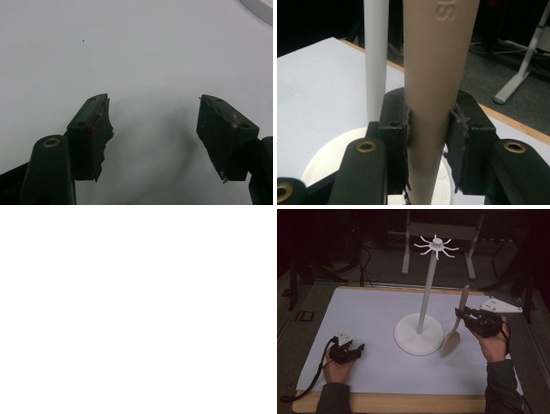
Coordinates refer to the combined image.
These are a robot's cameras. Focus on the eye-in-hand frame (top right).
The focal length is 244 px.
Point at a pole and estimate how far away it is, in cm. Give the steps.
Location: (375, 36)
Endpoints: (365, 42), (387, 42)
Size in the image = 387 - 365 = 22 px
Physical size ≈ 2.0 cm
Distance = focal length * physical size / size in the image = 244 * 2.0 / 22 = 22.2 cm
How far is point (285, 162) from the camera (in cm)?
37.1
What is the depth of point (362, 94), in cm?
50.6
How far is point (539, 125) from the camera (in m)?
1.340
